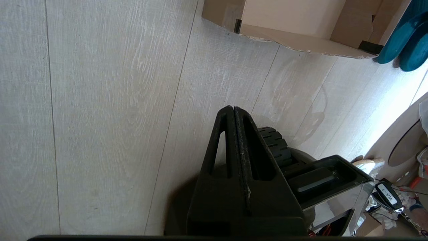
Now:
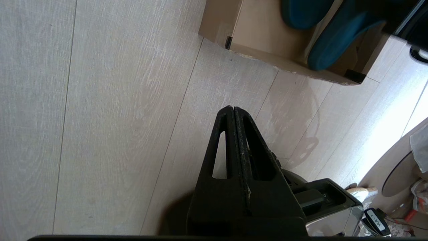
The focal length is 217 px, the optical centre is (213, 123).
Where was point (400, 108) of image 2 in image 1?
[410, 76]
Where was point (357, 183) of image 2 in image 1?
[364, 155]
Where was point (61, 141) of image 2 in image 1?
[52, 135]
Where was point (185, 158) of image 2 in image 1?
[187, 143]
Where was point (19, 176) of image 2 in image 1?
[14, 174]
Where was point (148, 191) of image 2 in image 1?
[151, 179]
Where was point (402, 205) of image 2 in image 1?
[407, 173]
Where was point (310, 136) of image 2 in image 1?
[316, 111]
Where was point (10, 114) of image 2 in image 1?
out of view
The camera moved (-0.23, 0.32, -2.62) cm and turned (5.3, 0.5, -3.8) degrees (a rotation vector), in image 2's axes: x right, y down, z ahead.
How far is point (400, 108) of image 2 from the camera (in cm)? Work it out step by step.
Same point in image 1: (410, 76)
Lens distortion: small
With the camera's turn undone = (410, 76) rotated by (-5.3, -0.5, 3.8) degrees = (406, 110)
Disparity in x = 406 - 400 = 6 px, too small to triangulate
Estimated depth: about 74.2 cm
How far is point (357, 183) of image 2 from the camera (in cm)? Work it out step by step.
Same point in image 1: (364, 155)
Lens distortion: small
With the camera's turn undone = (364, 155) rotated by (-5.3, -0.5, 3.8) degrees = (361, 186)
Disparity in x = 361 - 357 = 4 px, too small to triangulate
Estimated depth: about 92.8 cm
